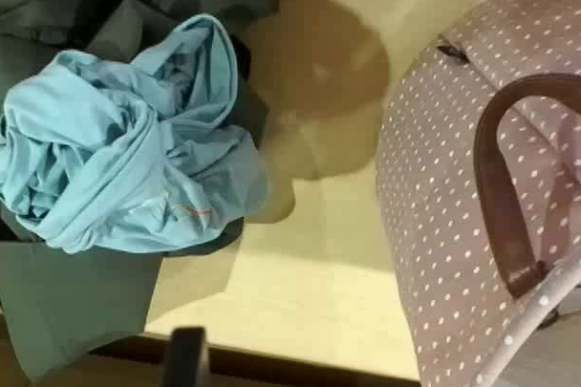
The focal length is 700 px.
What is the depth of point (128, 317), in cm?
75.3
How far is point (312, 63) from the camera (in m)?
0.74
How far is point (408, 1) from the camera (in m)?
0.71
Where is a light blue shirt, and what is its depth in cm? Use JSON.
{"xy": [115, 166], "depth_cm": 51.8}
